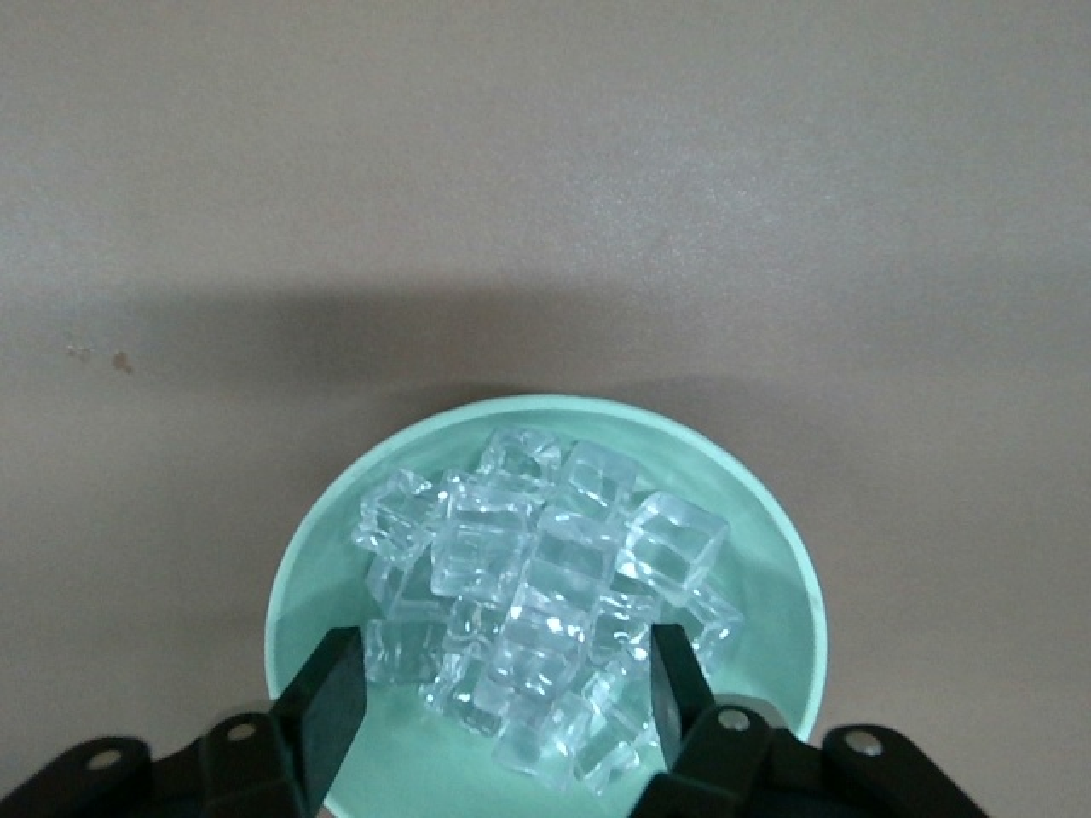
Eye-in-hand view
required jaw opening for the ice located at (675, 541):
1 inch
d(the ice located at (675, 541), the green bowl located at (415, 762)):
4 inches
